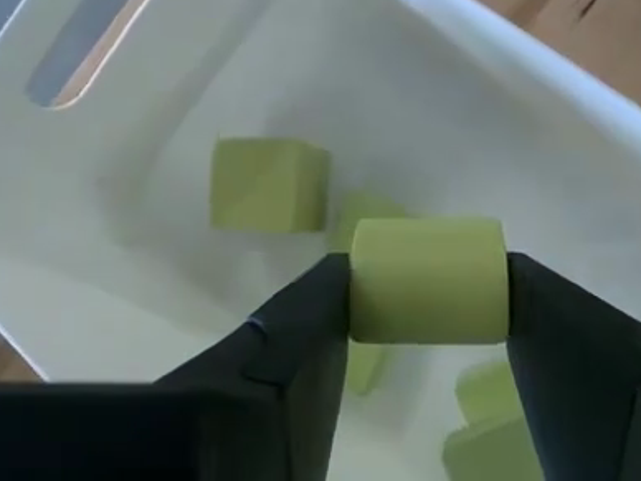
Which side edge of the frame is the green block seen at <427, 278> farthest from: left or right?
left
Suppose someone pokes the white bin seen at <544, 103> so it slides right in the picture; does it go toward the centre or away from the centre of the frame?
away from the centre
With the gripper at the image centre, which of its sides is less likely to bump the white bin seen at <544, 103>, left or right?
left
